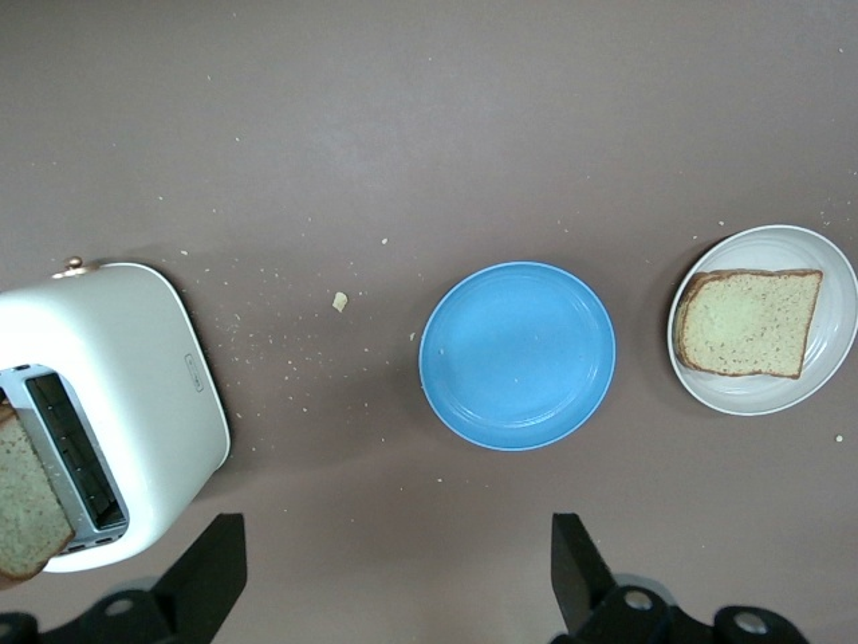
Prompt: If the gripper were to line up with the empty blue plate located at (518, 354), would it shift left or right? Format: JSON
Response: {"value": "right"}

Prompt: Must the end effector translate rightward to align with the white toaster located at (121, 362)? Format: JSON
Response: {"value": false}

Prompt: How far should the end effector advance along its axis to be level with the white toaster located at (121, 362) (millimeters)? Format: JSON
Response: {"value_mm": 229}

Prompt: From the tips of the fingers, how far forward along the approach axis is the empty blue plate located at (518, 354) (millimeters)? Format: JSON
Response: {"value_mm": 377}

